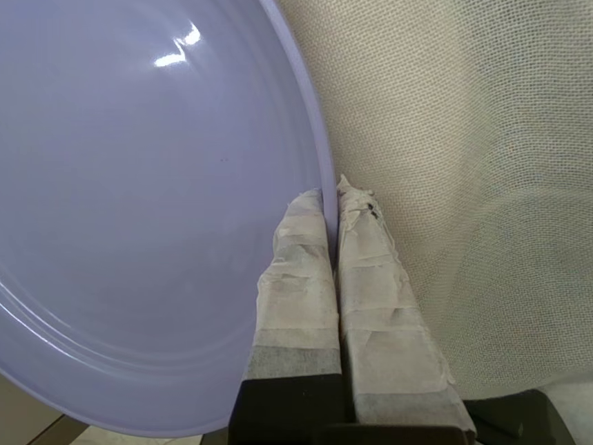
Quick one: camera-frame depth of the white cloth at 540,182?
about 11.3 cm
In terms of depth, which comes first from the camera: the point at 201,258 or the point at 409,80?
the point at 409,80
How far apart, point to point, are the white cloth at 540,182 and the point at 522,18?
about 4.1 cm
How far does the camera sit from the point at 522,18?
about 9.1 cm
